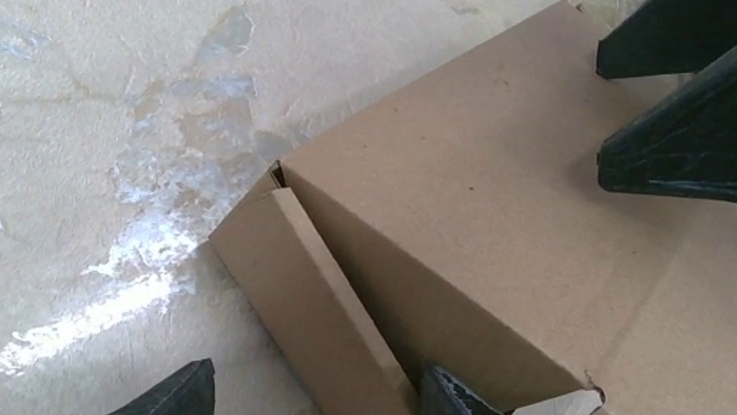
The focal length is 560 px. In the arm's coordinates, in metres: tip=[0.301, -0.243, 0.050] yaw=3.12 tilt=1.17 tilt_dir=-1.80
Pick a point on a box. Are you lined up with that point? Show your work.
Box: pixel (444, 231)
Spot straight below the gripper: (263, 390)
Offset right in the image: about 0.019 m
Offset up in the image: about 0.033 m
Image right, in the arm's axes = (cos(yaw), sin(yaw)) = (cos(3.12), sin(3.12)) = (-1.000, 0.022)
Image up, in the arm's axes = (-sin(yaw), cos(yaw)) = (-0.022, -1.000)
Move = offset right * image right + offset up * image up = 0.019 * (-1.000, 0.022) + 0.033 * (-0.022, -1.000) = (-0.020, -0.033) m
Goal = tip + move = (0.301, -0.243) + (-0.020, -0.033) = (0.281, -0.276) m
Distance to move = sqrt((-0.020)^2 + (-0.033)^2) = 0.039 m
Lined up (within 0.02 m)? 0.039 >= 0.02, so no
